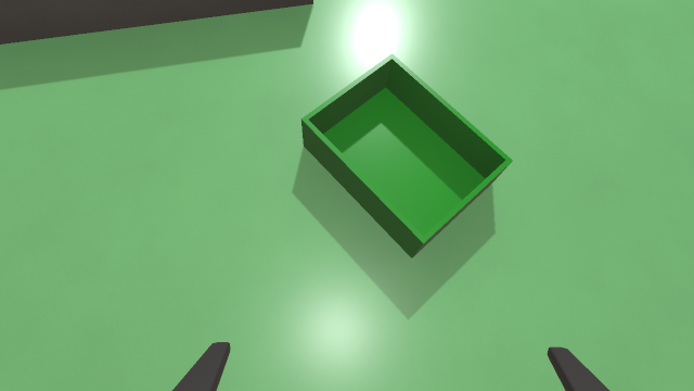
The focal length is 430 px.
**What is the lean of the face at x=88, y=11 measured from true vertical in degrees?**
0

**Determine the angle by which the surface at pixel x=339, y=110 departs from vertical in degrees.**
0

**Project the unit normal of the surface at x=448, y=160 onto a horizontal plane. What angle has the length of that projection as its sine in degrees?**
0

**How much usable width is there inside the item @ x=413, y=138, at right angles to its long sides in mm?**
50

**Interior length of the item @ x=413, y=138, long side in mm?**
68

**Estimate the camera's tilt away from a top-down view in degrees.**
23

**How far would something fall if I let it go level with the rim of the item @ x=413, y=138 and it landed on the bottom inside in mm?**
21

